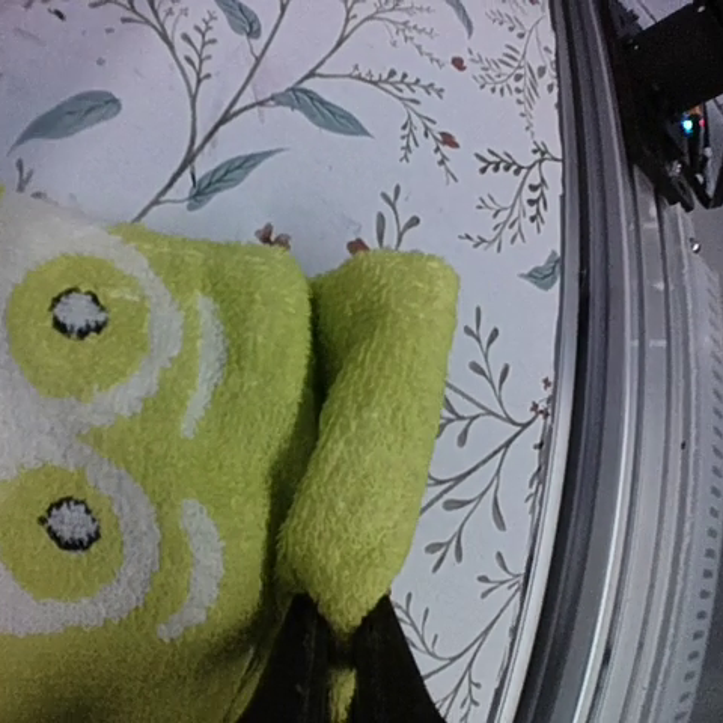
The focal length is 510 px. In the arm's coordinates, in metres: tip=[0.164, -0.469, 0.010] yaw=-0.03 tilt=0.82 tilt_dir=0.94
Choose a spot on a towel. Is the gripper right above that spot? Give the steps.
Towel: pixel (148, 443)
Spot straight below the gripper: (312, 600)
Offset right in the image ≈ -0.038 m
Offset up in the image ≈ 0.034 m
Image right, in the arm's axes = (cos(yaw), sin(yaw)) = (cos(-0.03), sin(-0.03)) = (1.000, -0.030)
Image up, in the arm's axes = (-sin(yaw), cos(yaw)) = (0.030, 1.000)
Move = offset right * image right + offset up * image up = -0.038 * (1.000, -0.030) + 0.034 * (0.030, 1.000) = (-0.037, 0.035) m
New position = tip + move = (0.164, -0.469) + (-0.037, 0.035) = (0.127, -0.434) m
Length of the move = sqrt((-0.037)^2 + 0.035^2) = 0.051 m
Lined up (within 0.02 m)? 0.051 >= 0.02, so no
